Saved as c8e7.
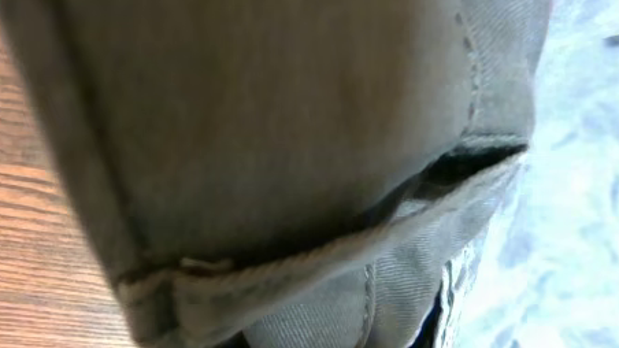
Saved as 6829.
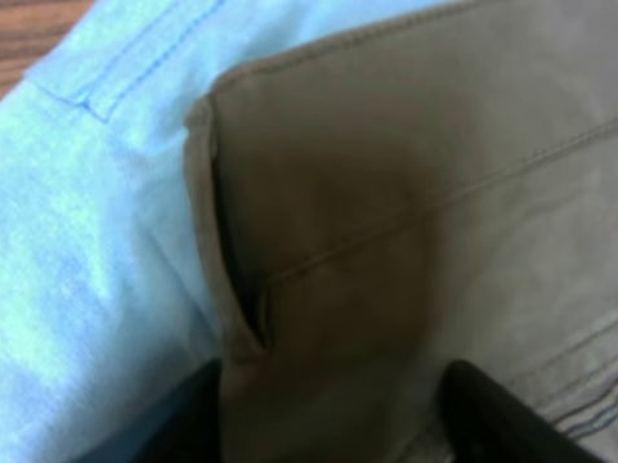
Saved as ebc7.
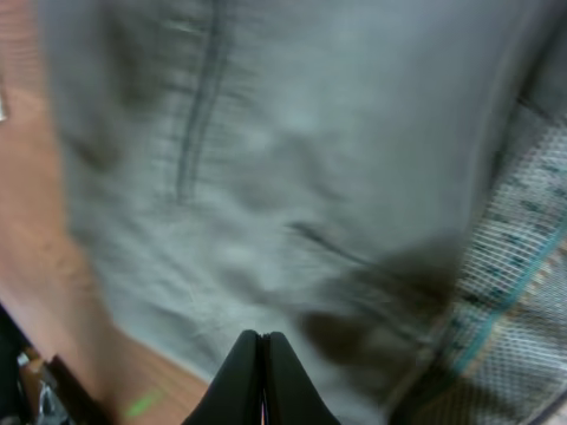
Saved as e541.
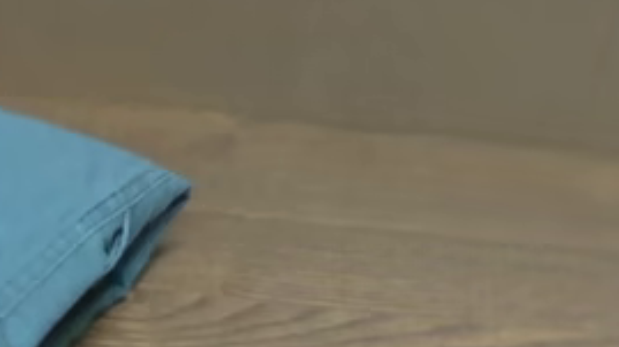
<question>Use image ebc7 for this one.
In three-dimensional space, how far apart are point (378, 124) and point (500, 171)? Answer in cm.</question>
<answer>A string stretched from point (378, 124) to point (500, 171) would measure 3.7 centimeters.</answer>
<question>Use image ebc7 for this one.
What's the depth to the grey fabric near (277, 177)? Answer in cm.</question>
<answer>The distance from the camera to the grey fabric near (277, 177) is 15.7 centimeters.</answer>
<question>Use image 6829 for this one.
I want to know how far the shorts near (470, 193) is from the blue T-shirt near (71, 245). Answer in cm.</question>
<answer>The real-world distance between the shorts near (470, 193) and the blue T-shirt near (71, 245) is approximately 9.0 centimeters.</answer>
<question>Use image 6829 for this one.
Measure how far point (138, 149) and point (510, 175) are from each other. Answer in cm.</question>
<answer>In the real scene, point (138, 149) and point (510, 175) are separated by 8.6 centimeters, point to point.</answer>
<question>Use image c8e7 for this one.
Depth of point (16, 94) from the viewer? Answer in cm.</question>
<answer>The z-distance from the camera to point (16, 94) is 19.3 centimeters.</answer>
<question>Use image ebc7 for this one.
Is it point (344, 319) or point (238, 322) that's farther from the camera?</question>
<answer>For point (344, 319) versus point (238, 322), the deeper object is point (238, 322).</answer>
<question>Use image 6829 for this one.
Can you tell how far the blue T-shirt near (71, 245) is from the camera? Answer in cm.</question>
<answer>The blue T-shirt near (71, 245) sits 8.9 centimeters from the camera.</answer>
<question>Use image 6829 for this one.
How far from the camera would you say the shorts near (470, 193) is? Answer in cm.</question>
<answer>The shorts near (470, 193) is at a depth of 10.0 centimeters.</answer>
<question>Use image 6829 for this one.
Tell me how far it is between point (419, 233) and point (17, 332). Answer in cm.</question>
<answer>The real-world distance between point (419, 233) and point (17, 332) is approximately 9.0 centimeters.</answer>
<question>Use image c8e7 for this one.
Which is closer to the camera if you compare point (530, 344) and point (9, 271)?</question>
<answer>Between point (9, 271) and point (530, 344), the nearer to the camera turns out to be point (9, 271).</answer>
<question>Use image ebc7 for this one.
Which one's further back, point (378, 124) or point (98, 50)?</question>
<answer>Ranking point (378, 124) and point (98, 50) by depth, the farther comes out as point (98, 50).</answer>
